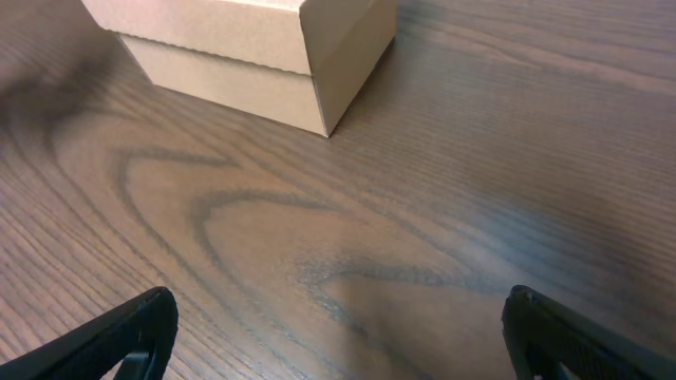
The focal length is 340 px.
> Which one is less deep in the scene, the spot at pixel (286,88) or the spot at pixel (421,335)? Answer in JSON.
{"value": "spot at pixel (421,335)"}
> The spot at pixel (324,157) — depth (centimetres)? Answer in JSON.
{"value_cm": 24.9}
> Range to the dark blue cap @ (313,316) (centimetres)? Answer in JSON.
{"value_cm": null}
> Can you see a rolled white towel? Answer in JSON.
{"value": false}
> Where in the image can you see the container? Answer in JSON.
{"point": [254, 53]}
